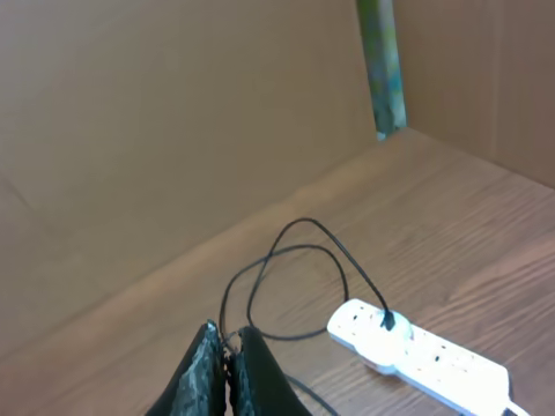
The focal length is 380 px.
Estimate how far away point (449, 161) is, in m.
0.699
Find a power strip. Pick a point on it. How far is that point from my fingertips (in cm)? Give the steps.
Where the fingertips would meet: at (235, 344), depth ≈ 9.5 cm
Power strip: at (405, 351), depth ≈ 43.6 cm
Ahead = object depth − fingertip depth = 43.6 − 9.5 = 34.1 cm
Right of the fingertips ≈ 19.9 cm
Down from the fingertips ≈ 13.6 cm
Distance = √(ahead² + right² + down²) = √(34.1² + 19.9² + 13.6²) = 41.8 cm
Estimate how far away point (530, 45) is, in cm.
49.1
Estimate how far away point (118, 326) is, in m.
0.710
